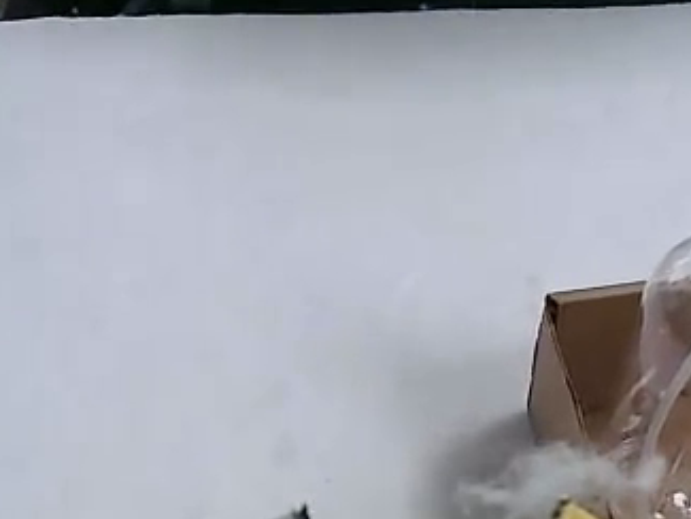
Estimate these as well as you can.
The depth of the surface at [273, 432] is 29.3 centimeters.
The depth of the surface at [113, 339] is 32.3 centimeters.
The depth of the surface at [285, 360] is 31.4 centimeters.
The depth of the surface at [71, 439] is 29.5 centimeters.
The depth of the surface at [294, 196] is 37.0 centimeters.
The depth of the surface at [186, 35] is 44.9 centimeters.
